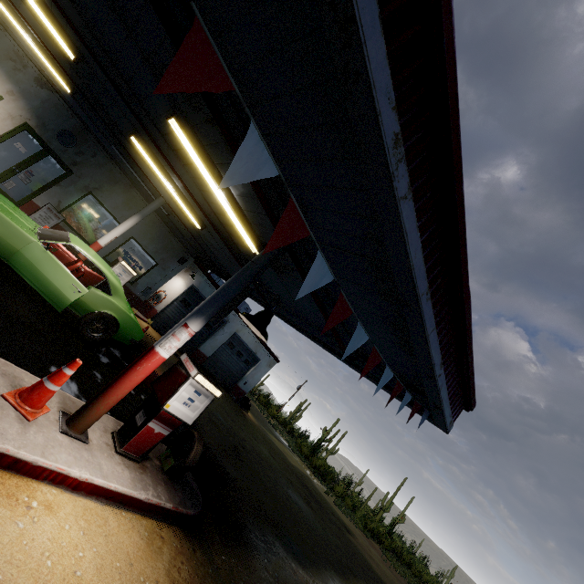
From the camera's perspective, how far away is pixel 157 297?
15.7m

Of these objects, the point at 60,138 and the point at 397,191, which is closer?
the point at 397,191

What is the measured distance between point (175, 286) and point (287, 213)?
15.5 meters

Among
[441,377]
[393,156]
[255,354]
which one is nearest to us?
[393,156]

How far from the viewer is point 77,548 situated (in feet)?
9.09

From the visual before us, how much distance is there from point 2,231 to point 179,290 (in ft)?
35.4

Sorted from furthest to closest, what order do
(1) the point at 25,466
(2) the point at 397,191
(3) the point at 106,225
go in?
(3) the point at 106,225 > (1) the point at 25,466 > (2) the point at 397,191

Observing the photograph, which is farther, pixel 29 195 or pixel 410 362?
pixel 29 195

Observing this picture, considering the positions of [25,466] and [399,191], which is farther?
[25,466]

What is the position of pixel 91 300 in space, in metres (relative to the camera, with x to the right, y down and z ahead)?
(-4.69, 0.20, 6.84)

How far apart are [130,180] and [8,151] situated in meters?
3.79

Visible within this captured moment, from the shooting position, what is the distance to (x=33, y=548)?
2449 mm

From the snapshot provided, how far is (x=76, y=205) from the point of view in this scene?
465 inches

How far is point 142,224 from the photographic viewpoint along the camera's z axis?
13.4m

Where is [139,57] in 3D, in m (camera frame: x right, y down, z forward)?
(-2.38, -3.64, 4.54)

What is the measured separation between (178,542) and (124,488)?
3.97 ft

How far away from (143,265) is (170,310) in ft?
11.2

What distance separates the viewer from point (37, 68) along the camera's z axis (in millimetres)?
9898

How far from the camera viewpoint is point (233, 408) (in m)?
18.0

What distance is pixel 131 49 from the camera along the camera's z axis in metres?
4.53

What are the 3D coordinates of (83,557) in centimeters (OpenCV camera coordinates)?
(-197, 250, 276)

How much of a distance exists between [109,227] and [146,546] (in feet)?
41.1

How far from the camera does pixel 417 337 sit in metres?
3.60
